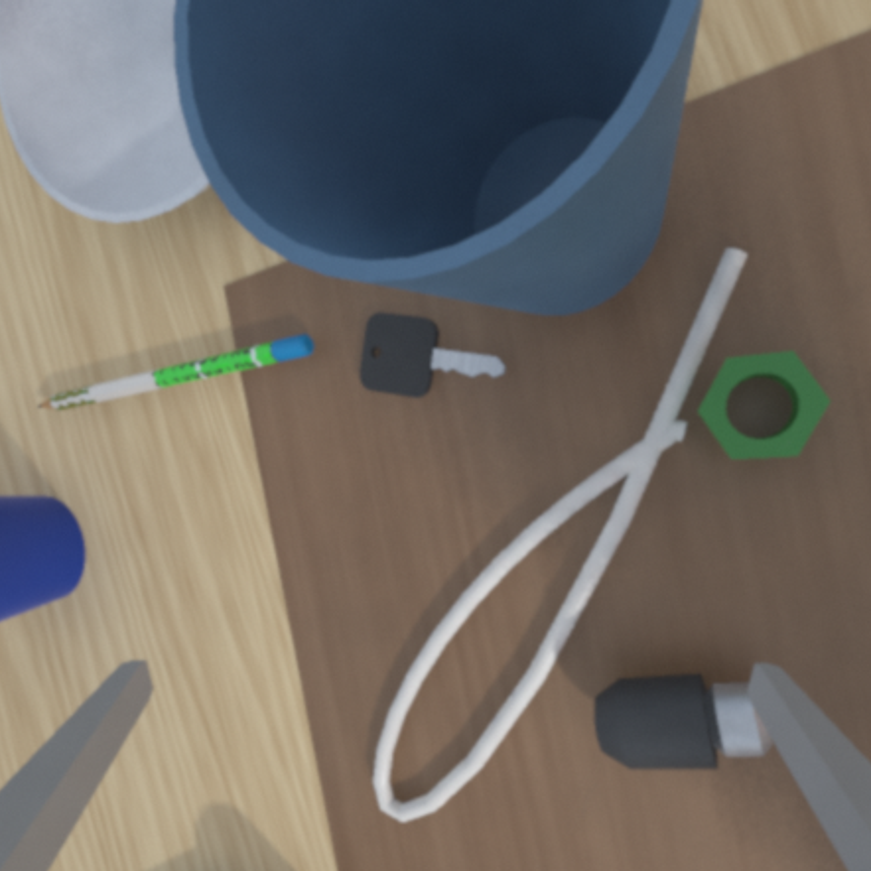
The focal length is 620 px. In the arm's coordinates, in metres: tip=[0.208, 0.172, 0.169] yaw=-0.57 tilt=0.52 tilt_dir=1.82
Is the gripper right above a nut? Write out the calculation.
Nut: at (803, 404)
Going straight down, the gripper lands at: (554, 575)
Offset right in the image ≈ 0.063 m
Offset up in the image ≈ 0.051 m
Image right, in the arm's axes = (cos(yaw), sin(yaw)) = (cos(-0.57), sin(-0.57)) = (0.842, -0.540)
Image up, in the arm's axes = (-sin(yaw), cos(yaw)) = (0.540, 0.842)
Move = offset right × image right + offset up × image up = 0.063 × (0.842, -0.540) + 0.051 × (0.540, 0.842) = (0.081, 0.009) m
Target = tip + move = (0.208, 0.172) + (0.081, 0.009) = (0.289, 0.181) m
Distance to move = √(0.081² + 0.009²) = 0.081 m
Lined up (within 0.02 m)? 0.081 ≥ 0.02, so no
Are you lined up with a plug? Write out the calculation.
Plug: at (676, 722)
Going straight down, the gripper lands at: (554, 575)
Offset right in the image ≈ 0.038 m
Offset up in the image ≈ -0.029 m
Image right, in the arm's axes = (cos(yaw), sin(yaw)) = (cos(-0.57), sin(-0.57)) = (0.842, -0.540)
Image up, in the arm's axes = (-sin(yaw), cos(yaw)) = (0.540, 0.842)
Move = offset right × image right + offset up × image up = 0.038 × (0.842, -0.540) + (-0.029) × (0.540, 0.842) = (0.016, -0.045) m
Target = tip + move = (0.208, 0.172) + (0.016, -0.045) = (0.224, 0.127) m
Distance to move = √(0.016² + (-0.045)²) = 0.048 m
Lined up (within 0.02 m)? 0.048 ≥ 0.02, so no
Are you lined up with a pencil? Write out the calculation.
Pencil: at (184, 373)
Going straight down, the gripper lands at: (554, 575)
Offset right in the image ≈ -0.141 m
Offset up in the image ≈ 0.064 m
Image right, in the arm's axes = (cos(yaw), sin(yaw)) = (cos(-0.57), sin(-0.57)) = (0.842, -0.540)
Image up, in the arm's axes = (-sin(yaw), cos(yaw)) = (0.540, 0.842)
Move = offset right × image right + offset up × image up = -0.141 × (0.842, -0.540) + 0.064 × (0.540, 0.842) = (-0.084, 0.130) m
Target = tip + move = (0.208, 0.172) + (-0.084, 0.130) = (0.124, 0.302) m
Distance to move = √((-0.084)² + 0.130²) = 0.155 m
Lined up (within 0.02 m)? 0.155 ≥ 0.02, so no
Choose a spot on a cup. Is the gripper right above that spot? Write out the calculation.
Cup: at (444, 136)
Going straight down, the gripper lands at: (554, 575)
Offset right in the image ≈ -0.025 m
Offset up in the image ≈ 0.122 m
Image right, in the arm's axes = (cos(yaw), sin(yaw)) = (cos(-0.57), sin(-0.57)) = (0.842, -0.540)
Image up, in the arm's axes = (-sin(yaw), cos(yaw)) = (0.540, 0.842)
Move = offset right × image right + offset up × image up = -0.025 × (0.842, -0.540) + 0.122 × (0.540, 0.842) = (0.045, 0.116) m
Target = tip + move = (0.208, 0.172) + (0.045, 0.116) = (0.253, 0.288) m
Distance to move = √(0.045² + 0.116²) = 0.124 m
Lined up (within 0.02 m)? 0.124 ≥ 0.02, so no
